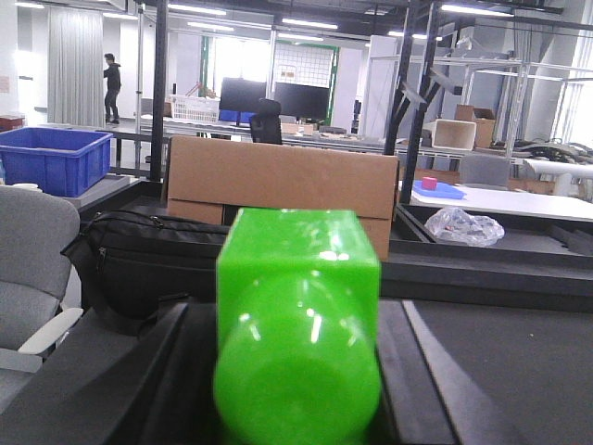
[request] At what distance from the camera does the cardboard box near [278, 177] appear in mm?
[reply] Approximately 954 mm.
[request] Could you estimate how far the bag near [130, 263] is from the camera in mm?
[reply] Approximately 733 mm.
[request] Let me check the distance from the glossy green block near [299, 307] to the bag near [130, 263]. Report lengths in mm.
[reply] Approximately 706 mm.
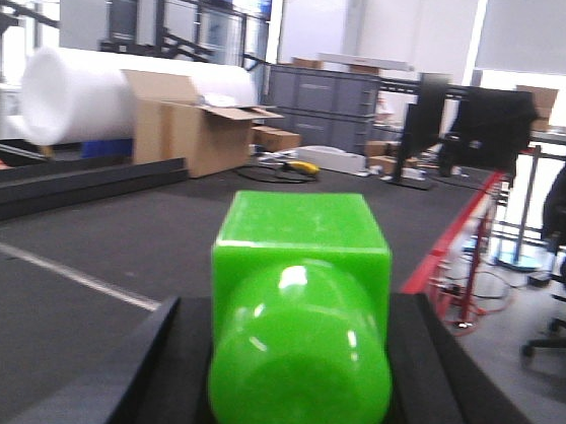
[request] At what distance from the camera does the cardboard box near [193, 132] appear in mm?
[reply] Approximately 1683 mm.
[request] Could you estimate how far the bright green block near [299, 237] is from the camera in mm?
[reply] Approximately 99 mm.
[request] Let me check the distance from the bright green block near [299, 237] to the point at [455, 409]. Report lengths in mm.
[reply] Approximately 40 mm.
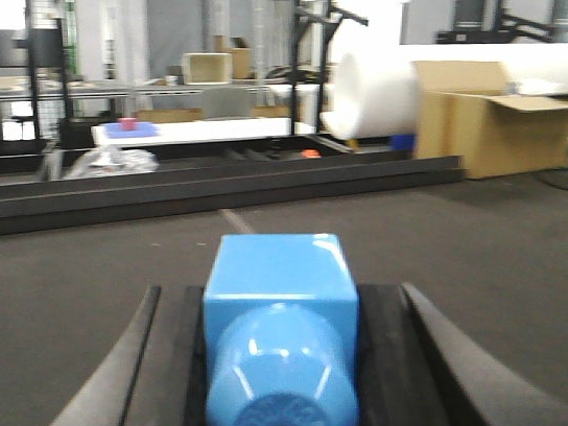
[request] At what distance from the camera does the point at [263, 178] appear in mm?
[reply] Approximately 1284 mm.
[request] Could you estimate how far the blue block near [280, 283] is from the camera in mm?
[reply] Approximately 104 mm.
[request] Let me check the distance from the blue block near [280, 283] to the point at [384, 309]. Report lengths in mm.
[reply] Approximately 21 mm.
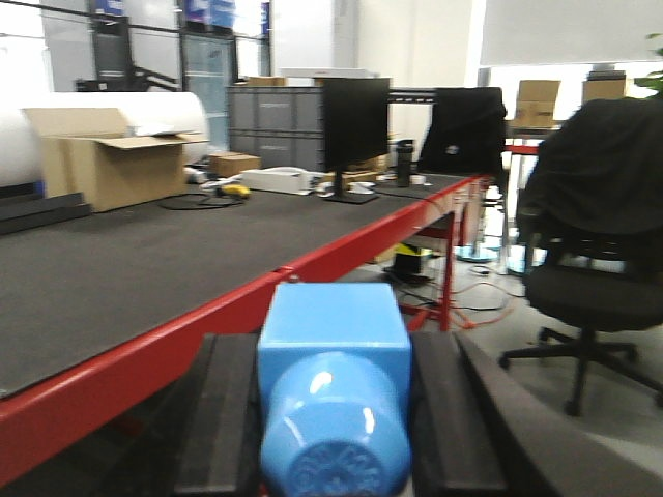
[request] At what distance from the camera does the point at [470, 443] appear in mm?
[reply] Approximately 82 mm.
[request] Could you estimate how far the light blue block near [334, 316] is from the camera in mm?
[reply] Approximately 109 mm.
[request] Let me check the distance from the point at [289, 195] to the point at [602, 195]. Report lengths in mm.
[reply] Approximately 1501 mm.
